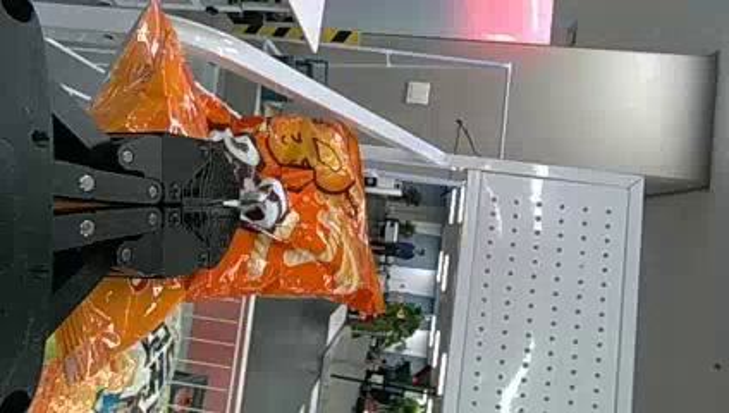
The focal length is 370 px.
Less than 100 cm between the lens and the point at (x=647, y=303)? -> no
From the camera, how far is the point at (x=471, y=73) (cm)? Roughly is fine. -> ~206 cm
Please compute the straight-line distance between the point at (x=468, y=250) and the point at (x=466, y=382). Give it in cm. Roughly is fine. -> ~14 cm
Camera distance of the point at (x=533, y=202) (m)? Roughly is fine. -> ~0.42 m
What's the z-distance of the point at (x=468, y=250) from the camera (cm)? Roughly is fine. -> ~42 cm
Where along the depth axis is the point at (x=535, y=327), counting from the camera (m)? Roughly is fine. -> ~0.41 m
